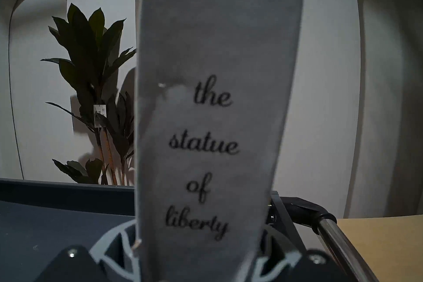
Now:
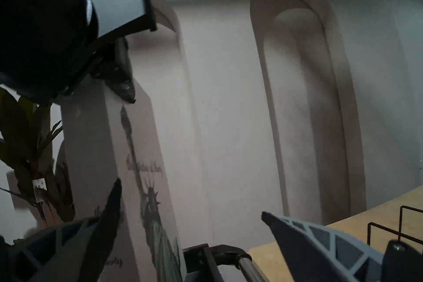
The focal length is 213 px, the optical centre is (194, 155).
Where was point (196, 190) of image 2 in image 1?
hidden
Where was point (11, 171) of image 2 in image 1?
[75, 95]
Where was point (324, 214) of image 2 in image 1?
[388, 208]
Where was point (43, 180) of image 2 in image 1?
[104, 107]
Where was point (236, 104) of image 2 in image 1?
[323, 60]
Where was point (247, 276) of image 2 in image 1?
[332, 242]
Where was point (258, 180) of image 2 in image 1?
[328, 154]
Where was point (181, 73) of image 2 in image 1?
hidden
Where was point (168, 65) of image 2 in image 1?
hidden
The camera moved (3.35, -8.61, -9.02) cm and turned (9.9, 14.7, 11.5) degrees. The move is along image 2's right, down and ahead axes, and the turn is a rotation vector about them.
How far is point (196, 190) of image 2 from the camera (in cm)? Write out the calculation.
Same point in image 1: hidden, so can't triangulate
Depth ≈ 157.9 cm
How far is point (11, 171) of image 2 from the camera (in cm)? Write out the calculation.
Same point in image 1: (75, 95)
Lens distortion: too large to triangulate
Depth ≈ 121.3 cm
